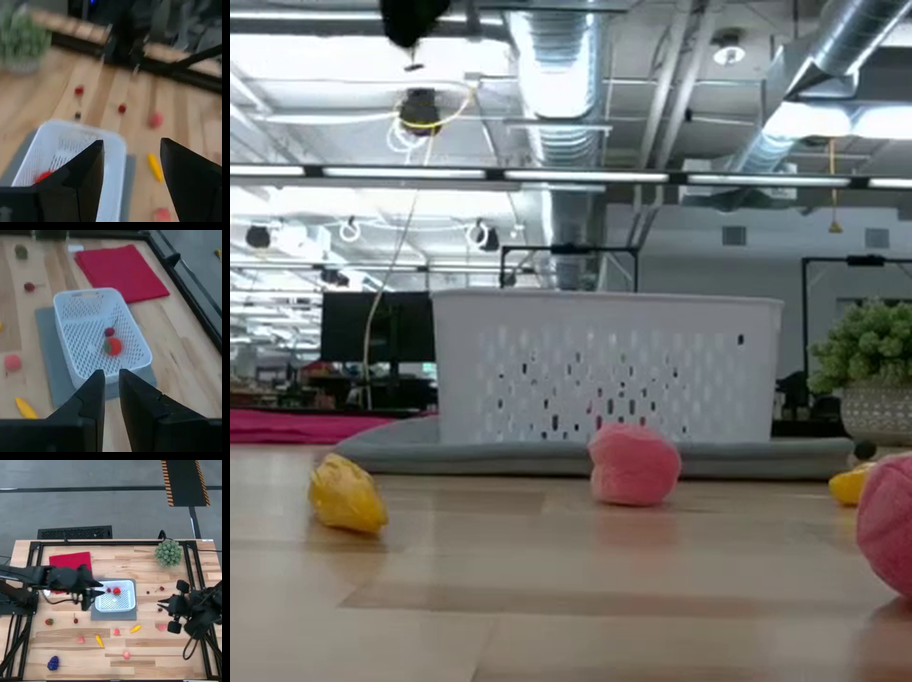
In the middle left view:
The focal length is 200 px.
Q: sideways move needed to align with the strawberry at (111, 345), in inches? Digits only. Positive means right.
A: +1.2
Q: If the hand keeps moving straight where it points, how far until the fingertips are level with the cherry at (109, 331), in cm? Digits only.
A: 34.6
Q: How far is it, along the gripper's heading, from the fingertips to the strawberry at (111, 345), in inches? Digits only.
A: 11.8
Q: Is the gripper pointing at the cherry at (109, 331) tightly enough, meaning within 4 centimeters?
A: no
